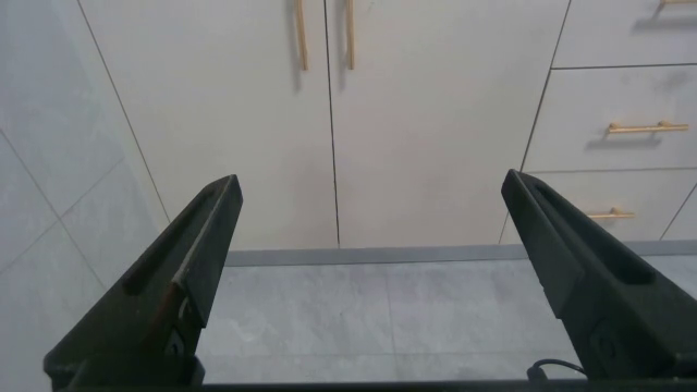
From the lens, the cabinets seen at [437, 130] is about 72 centimeters away.
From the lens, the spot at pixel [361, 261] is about 102 centimeters away.
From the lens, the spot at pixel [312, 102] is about 68 centimeters away.
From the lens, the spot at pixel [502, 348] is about 82 centimeters away.
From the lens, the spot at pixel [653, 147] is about 75 centimeters away.
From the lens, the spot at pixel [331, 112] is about 70 centimeters away.
